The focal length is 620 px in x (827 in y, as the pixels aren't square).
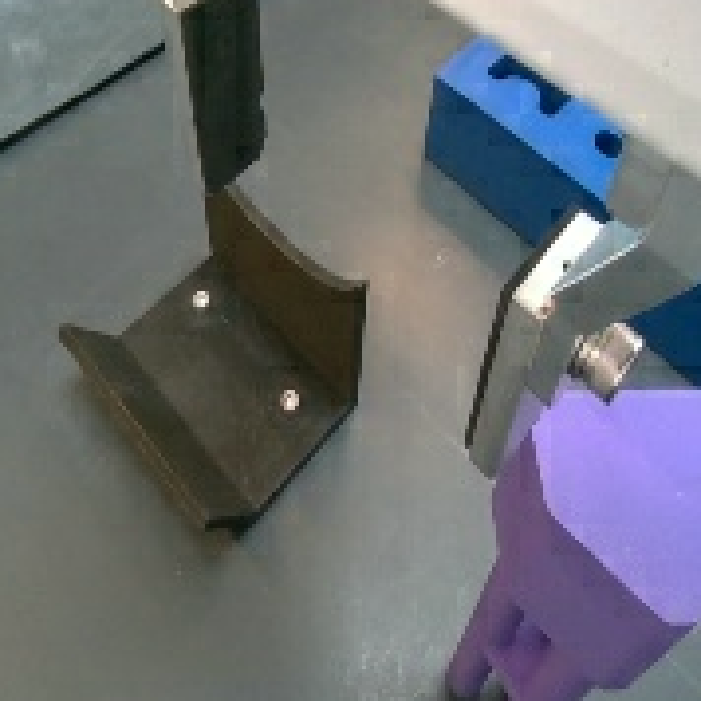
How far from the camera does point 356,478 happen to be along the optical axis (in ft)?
1.055

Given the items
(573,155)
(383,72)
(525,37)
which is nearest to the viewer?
(525,37)

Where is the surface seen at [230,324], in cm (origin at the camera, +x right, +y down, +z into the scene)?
(-7.0, -1.1, 35.6)

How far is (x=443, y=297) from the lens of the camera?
38.4cm

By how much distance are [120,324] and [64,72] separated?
0.601 ft

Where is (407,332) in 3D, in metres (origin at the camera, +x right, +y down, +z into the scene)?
(0.034, -0.008, 0.370)

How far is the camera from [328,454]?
1.074ft

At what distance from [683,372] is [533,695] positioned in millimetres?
217

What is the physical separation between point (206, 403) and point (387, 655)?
0.137 meters

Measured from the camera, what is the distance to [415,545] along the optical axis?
0.306 metres

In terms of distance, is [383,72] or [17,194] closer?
[17,194]

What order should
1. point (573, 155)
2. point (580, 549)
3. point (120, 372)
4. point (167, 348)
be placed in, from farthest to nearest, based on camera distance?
point (573, 155), point (167, 348), point (120, 372), point (580, 549)

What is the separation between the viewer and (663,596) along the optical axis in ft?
0.463

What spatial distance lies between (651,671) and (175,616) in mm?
222

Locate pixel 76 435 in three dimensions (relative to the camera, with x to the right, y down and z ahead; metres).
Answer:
(-0.148, 0.034, 0.324)

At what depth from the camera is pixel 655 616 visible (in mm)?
139

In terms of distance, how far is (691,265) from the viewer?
9.1 centimetres

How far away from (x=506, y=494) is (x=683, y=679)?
0.556 feet

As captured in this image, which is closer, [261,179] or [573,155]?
[573,155]

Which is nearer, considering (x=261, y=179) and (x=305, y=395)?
(x=305, y=395)

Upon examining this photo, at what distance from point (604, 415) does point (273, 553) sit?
182mm

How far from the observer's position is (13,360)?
1.132 ft

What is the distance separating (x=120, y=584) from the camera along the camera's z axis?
28.7cm
